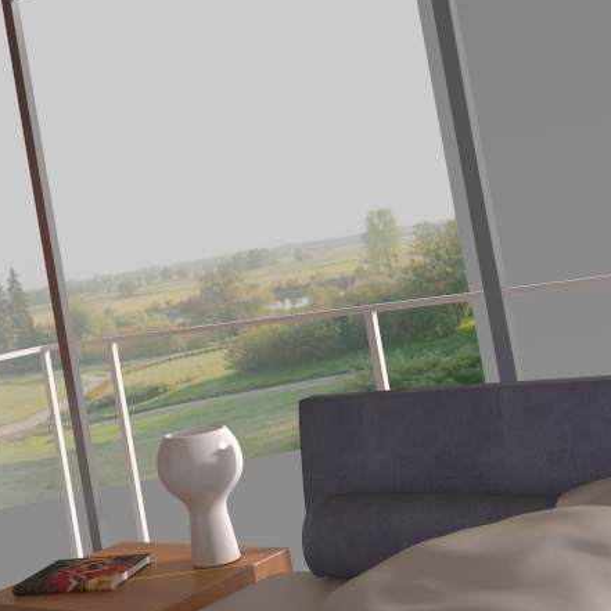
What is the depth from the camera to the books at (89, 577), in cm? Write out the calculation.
Edges: (12, 591), (149, 554)
Actual size across the line of sight ≈ 37.3 cm
Apparent size = √((149 - 12)² + (591 - 554)²) = 142 px
Focal length ≈ 1230 px
Distance from the camera = focal length × actual size / apparent size = 1230 × 37.3 / 142 = 323.1 cm
